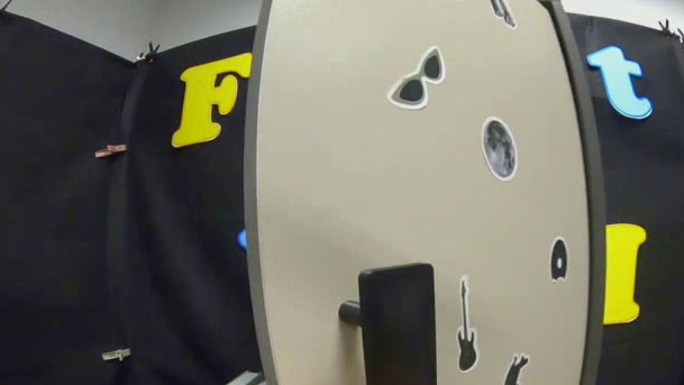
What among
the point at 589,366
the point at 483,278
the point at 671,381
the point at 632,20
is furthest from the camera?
the point at 632,20

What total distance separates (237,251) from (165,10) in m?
0.858

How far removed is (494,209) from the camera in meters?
0.217

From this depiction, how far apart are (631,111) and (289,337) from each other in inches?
43.09

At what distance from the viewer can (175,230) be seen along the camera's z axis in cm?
83.2

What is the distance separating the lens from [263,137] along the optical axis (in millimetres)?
134

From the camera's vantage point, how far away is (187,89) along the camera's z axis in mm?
846

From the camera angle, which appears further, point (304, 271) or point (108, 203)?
point (108, 203)

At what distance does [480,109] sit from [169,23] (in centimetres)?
108.4

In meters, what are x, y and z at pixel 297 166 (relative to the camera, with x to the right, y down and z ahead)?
(-0.018, -0.012, 0.140)

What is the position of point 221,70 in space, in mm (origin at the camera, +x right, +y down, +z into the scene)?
(-316, -360, 844)

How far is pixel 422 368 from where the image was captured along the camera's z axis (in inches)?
4.65

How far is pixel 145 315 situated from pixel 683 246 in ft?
5.053

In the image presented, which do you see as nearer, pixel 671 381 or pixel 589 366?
pixel 589 366

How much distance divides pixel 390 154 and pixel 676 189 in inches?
42.17

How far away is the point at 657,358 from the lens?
0.652 metres

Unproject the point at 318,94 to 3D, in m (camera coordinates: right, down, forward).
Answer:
(-0.011, -0.048, 0.152)

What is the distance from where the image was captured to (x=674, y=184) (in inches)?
27.97

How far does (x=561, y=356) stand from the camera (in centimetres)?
26.1

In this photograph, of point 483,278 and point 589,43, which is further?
point 589,43

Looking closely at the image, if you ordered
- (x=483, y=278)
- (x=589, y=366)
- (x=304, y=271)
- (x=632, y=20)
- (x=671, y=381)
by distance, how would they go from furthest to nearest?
(x=632, y=20) > (x=671, y=381) > (x=589, y=366) > (x=483, y=278) > (x=304, y=271)

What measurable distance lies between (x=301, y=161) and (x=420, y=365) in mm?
101

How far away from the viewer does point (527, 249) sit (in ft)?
0.780
